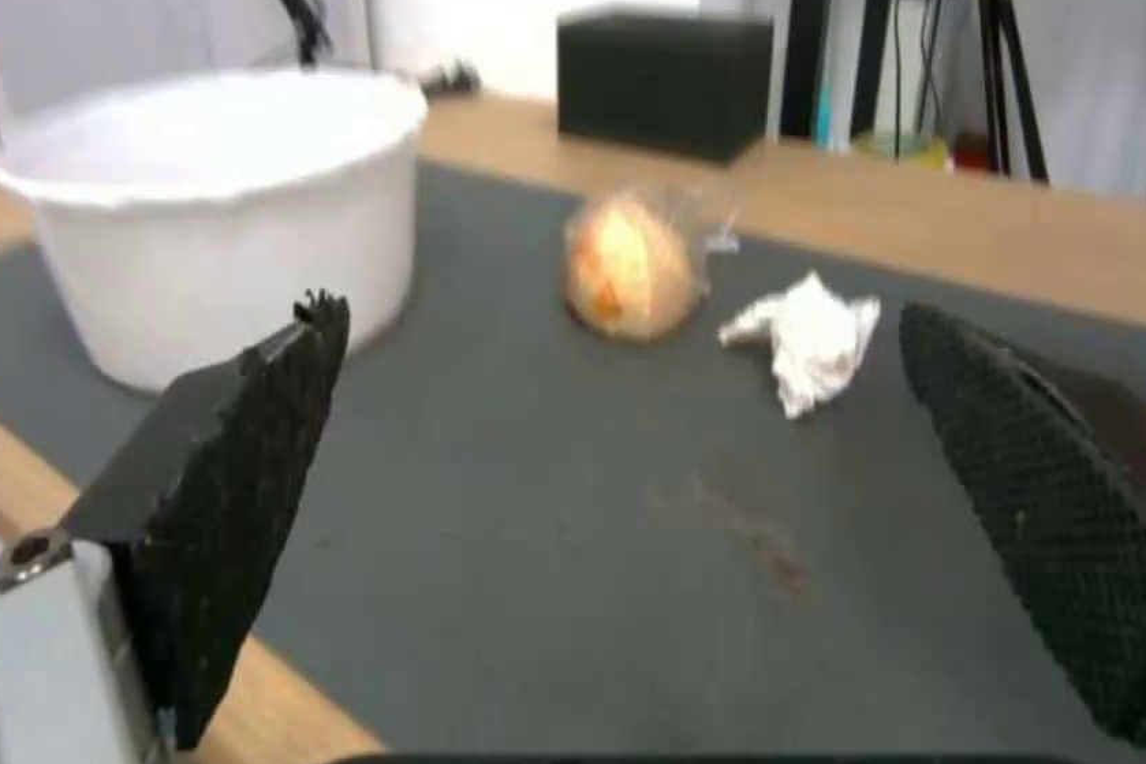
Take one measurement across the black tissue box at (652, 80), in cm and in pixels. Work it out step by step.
Real size ≈ 22.8 cm
Edge pixels: (558, 71), (768, 93)
Size in pixels = √((768 - 558)² + (93 - 71)²) = 211 px
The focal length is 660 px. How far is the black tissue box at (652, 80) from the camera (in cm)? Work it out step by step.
Depth = focal length · real size / size in pixels = 660 · 22.8 / 211 = 71.3 cm
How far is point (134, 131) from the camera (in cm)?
43.9
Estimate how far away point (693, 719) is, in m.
0.209
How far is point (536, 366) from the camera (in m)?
0.351
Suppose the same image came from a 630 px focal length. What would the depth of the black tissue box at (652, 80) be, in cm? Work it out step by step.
Depth = focal length · real size / size in pixels = 630 · 22.8 / 211 = 68.1 cm
